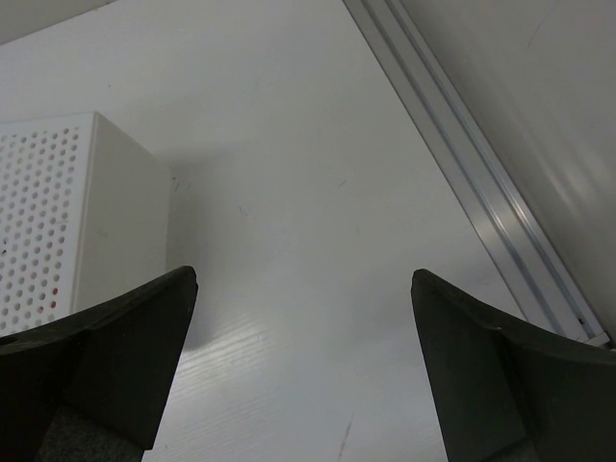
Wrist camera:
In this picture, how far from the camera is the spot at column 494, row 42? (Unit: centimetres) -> Estimated at 41.2 cm.
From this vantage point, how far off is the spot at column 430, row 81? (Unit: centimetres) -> Its depth is about 47.5 cm.
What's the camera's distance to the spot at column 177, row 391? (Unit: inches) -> Close to 15.6 in.
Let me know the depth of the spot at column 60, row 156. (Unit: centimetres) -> I'd say 28.9 cm.
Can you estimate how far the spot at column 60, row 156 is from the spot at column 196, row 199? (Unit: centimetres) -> About 16.8 cm apart.
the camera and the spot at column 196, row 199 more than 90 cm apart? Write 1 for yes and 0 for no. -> 0
